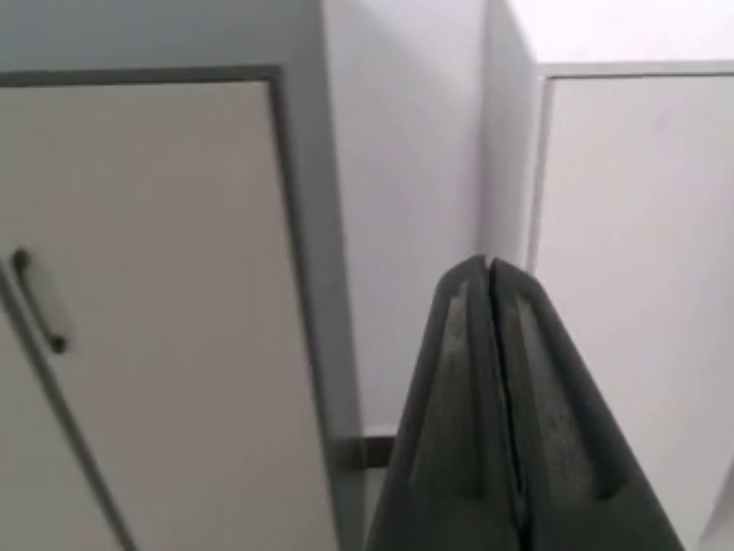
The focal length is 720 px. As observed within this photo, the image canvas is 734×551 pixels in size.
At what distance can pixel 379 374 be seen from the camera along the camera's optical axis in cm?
107.4

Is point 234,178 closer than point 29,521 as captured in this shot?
Yes

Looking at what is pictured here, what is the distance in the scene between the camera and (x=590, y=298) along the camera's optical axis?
614mm

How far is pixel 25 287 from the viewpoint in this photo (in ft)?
2.042

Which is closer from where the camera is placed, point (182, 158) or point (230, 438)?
point (182, 158)

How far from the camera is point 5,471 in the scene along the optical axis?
0.783 meters

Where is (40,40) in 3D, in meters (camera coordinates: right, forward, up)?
(-0.242, 0.573, 0.174)

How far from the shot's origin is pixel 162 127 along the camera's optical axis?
0.530m

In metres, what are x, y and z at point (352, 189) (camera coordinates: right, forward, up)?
(-0.017, 0.884, 0.103)

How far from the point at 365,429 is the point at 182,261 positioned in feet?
2.008

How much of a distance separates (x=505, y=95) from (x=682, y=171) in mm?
172

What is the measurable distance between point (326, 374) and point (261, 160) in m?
0.242

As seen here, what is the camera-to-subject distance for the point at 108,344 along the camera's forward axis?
0.660m

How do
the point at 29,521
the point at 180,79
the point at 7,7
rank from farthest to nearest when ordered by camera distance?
the point at 29,521 → the point at 7,7 → the point at 180,79

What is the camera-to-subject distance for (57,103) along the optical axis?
52.7 cm

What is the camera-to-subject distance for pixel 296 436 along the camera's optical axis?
728 mm

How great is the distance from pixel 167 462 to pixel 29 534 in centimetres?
22.8

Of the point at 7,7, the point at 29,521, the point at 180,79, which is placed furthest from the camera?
the point at 29,521

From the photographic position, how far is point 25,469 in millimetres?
778

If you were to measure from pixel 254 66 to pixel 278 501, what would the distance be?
0.486 meters

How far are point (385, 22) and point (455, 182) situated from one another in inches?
7.95

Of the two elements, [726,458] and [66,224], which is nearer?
[66,224]

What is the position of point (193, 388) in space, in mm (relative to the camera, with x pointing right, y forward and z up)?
(-162, 690, -105)
